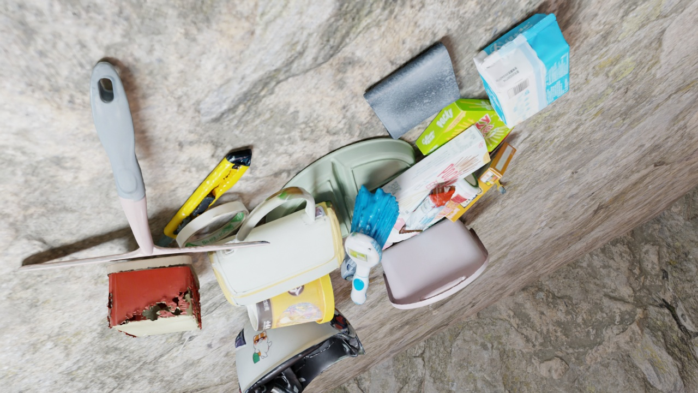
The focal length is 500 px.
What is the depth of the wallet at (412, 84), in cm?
56.3
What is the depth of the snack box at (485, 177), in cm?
83.2
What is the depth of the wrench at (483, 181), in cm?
82.4
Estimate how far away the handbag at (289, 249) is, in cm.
61.0
